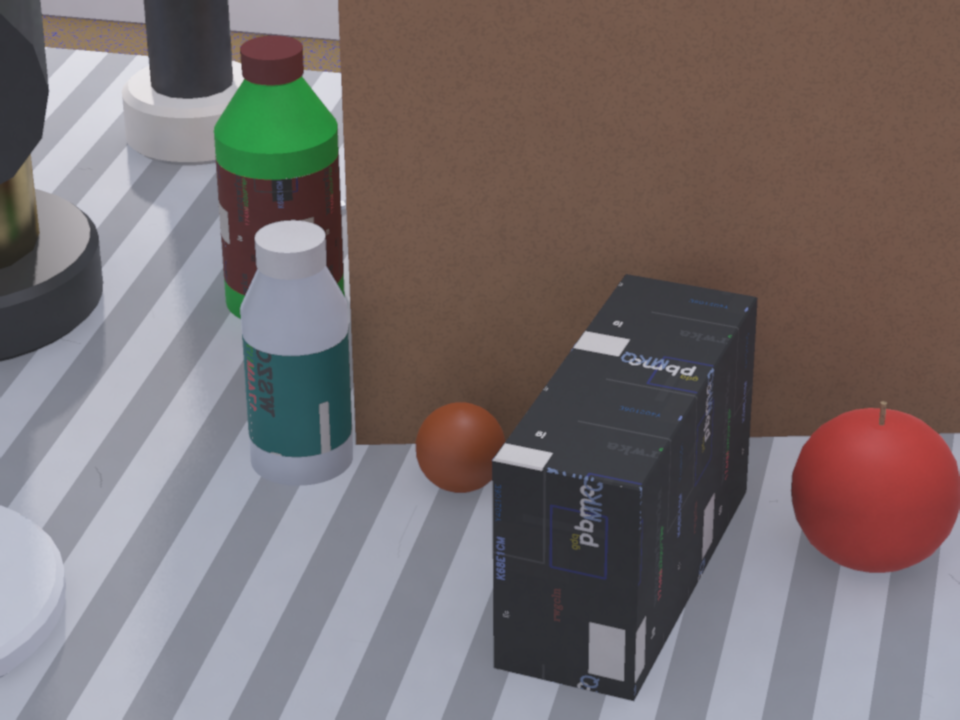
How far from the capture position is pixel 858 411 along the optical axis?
998mm

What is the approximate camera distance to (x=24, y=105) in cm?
110.6

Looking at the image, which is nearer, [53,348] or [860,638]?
[860,638]

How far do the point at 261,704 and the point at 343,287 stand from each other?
325 millimetres

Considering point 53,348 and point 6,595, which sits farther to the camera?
point 53,348

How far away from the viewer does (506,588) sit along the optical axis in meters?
0.928

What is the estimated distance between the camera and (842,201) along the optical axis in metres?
1.038

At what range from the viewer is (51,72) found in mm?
1465

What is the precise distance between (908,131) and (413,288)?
224mm

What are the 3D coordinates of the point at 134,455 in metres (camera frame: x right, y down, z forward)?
(-0.157, 0.043, 1.089)

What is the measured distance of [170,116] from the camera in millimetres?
1332

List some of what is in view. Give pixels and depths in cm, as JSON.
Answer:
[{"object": "ball", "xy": [458, 447], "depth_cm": 103.5}, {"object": "box", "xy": [621, 485], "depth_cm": 88.4}]

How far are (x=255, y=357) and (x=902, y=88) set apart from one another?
0.299 metres

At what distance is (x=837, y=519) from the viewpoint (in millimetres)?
974

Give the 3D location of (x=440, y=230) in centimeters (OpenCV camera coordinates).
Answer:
(-1.7, -5.6, 104.0)

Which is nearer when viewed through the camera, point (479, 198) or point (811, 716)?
point (811, 716)

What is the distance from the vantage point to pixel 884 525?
38.10 inches

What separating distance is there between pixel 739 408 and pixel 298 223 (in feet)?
0.676
